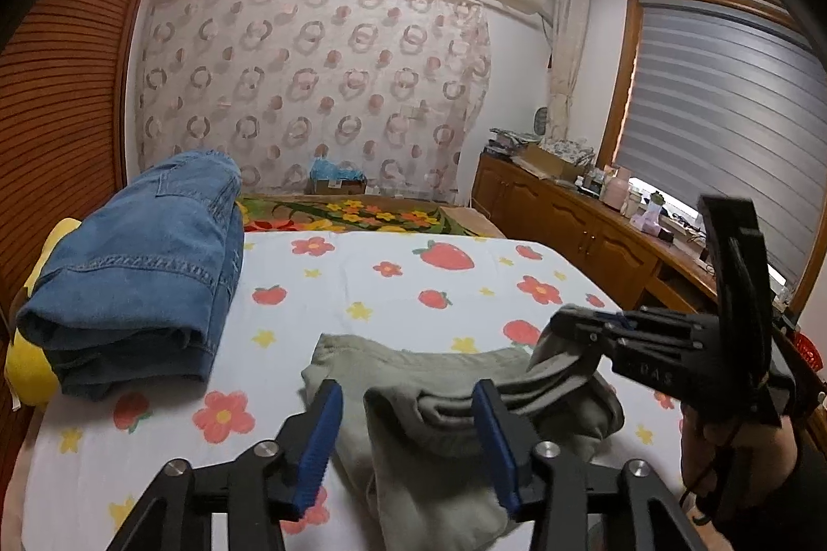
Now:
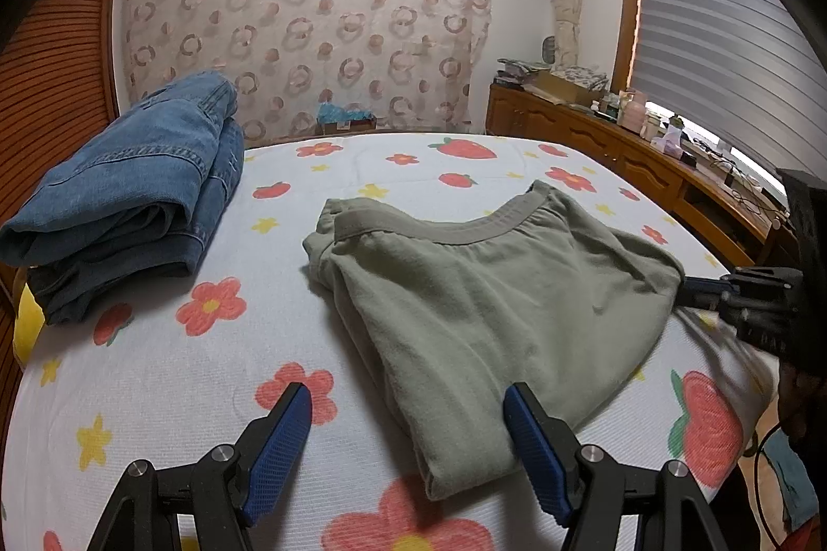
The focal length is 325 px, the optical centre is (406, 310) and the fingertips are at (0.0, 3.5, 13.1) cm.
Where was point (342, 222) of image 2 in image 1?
[334, 362]
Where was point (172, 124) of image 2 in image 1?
[185, 233]
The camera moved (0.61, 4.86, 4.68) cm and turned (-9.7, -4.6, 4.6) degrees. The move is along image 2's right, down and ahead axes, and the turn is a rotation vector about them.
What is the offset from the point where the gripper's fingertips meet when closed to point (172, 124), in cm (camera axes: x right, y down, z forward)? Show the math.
Same point in image 1: (185, 233)
Lens distortion: too large to triangulate
Depth: about 14.7 cm
Right of the camera: about -15.7 cm
Down from the camera: about -12.5 cm
From the fingertips = (right, down, depth) - fingertips = (-15.7, -12.5, 14.7) - (0.0, 3.5, 13.1) = (-15.7, -16.0, 1.6) cm
If I closed now, would that point be between the fingertips? no
